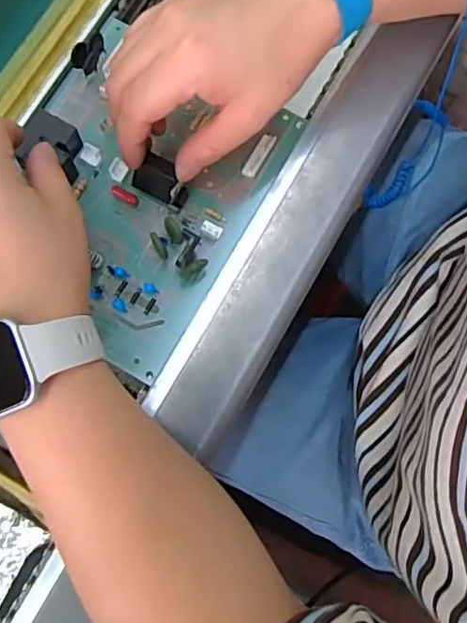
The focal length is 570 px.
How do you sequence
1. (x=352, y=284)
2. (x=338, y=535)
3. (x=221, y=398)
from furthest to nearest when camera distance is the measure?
1. (x=352, y=284)
2. (x=338, y=535)
3. (x=221, y=398)

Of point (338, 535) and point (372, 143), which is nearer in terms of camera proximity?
point (372, 143)

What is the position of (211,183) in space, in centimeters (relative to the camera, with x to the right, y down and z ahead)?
(-1.3, -7.7, 34.2)

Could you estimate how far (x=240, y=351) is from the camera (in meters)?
0.315

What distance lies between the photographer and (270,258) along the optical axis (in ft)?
1.060

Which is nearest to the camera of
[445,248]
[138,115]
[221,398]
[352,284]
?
[138,115]

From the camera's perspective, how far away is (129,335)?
32.1 centimetres

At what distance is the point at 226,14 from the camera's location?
0.260m

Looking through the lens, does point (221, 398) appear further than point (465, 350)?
Yes

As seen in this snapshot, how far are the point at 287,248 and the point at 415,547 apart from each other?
0.165 meters

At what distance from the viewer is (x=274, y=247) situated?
0.324 metres

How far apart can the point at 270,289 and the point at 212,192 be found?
71mm

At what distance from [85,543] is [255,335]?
139 mm

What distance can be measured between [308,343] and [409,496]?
249mm

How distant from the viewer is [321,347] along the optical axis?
1.699 feet

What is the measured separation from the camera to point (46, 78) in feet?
1.115

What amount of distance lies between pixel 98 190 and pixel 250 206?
3.57 inches

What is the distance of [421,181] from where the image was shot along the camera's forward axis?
512 millimetres

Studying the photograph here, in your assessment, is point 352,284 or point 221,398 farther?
point 352,284

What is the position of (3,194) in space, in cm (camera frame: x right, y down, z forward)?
(-9.5, -4.9, 23.1)

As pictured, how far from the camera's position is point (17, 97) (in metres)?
0.330

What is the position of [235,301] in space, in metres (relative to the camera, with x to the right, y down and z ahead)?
(0.001, -0.005, 0.317)

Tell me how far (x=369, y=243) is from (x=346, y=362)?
118 mm
